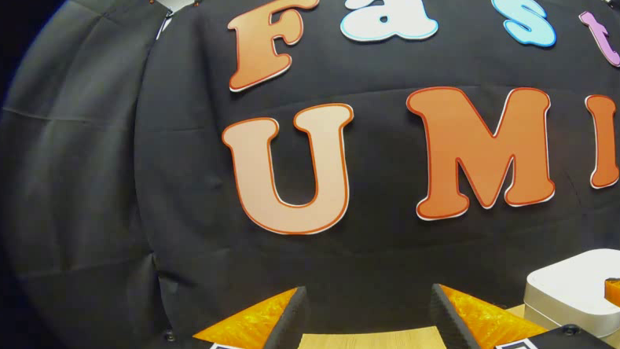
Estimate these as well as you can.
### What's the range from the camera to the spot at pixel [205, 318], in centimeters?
about 52.6 centimeters

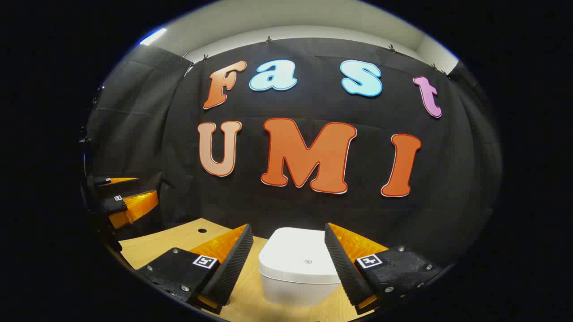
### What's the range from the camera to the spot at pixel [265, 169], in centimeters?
about 55.6 centimeters

